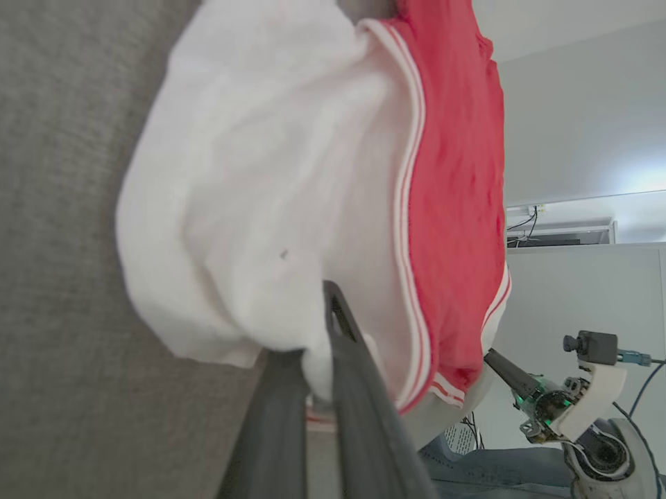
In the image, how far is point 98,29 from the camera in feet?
0.221

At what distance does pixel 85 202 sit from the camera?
0.069 metres

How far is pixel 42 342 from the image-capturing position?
0.221 ft

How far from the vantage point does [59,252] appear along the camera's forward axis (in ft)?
0.221

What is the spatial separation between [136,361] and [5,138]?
56 mm

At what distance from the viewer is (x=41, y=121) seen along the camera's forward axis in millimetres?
62

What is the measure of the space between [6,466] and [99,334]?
31 mm

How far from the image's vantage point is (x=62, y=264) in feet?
0.223

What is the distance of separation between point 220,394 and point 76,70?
94 mm

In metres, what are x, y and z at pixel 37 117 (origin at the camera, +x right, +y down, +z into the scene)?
(-0.057, -0.025, 0.061)

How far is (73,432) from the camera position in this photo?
7.5 centimetres

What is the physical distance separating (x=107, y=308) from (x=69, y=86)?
1.90 inches

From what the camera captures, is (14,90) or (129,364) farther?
(129,364)

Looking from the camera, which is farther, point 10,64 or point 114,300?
point 114,300

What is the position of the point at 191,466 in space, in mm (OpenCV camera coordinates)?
(-43, 66, 103)

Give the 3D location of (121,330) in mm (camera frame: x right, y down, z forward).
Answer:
(-50, 19, 80)

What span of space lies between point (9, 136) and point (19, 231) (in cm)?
1.8

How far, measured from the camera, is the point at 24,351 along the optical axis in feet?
0.214

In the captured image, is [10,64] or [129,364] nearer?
[10,64]

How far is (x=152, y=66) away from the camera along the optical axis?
76 millimetres
